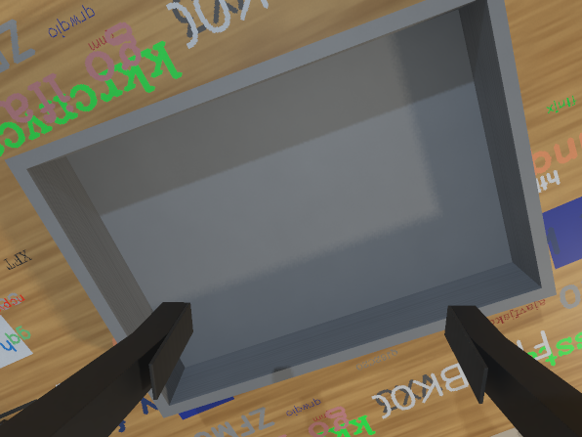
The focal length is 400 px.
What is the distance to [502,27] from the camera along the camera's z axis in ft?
0.506

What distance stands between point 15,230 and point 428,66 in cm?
23.3

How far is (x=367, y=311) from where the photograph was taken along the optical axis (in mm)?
231

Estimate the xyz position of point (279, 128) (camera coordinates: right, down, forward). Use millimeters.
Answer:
(-5, -45, 201)

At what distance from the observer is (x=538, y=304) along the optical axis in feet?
0.761

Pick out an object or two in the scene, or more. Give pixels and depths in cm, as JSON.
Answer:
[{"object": "tray", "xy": [310, 199], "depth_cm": 21.2}]

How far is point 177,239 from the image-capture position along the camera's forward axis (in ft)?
0.730

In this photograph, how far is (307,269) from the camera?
22.6 centimetres

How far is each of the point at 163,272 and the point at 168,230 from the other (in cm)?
2.6

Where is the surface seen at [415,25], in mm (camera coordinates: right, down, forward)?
(59, -91, 183)

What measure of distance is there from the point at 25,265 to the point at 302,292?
155mm

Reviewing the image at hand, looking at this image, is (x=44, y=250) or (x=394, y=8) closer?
(x=394, y=8)

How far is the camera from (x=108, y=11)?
0.621ft

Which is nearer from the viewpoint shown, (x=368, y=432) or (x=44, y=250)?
(x=44, y=250)

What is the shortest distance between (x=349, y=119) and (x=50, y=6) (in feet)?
0.483

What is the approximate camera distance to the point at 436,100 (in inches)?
7.60

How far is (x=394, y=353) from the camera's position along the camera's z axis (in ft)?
0.809
